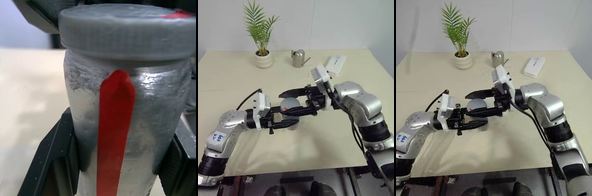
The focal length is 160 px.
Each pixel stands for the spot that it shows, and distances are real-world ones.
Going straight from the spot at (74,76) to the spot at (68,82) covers 0.4cm.
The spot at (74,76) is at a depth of 5.7cm.
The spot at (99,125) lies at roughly 5.5cm from the camera.
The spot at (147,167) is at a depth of 6.4cm.
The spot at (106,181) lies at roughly 6.7cm from the camera.
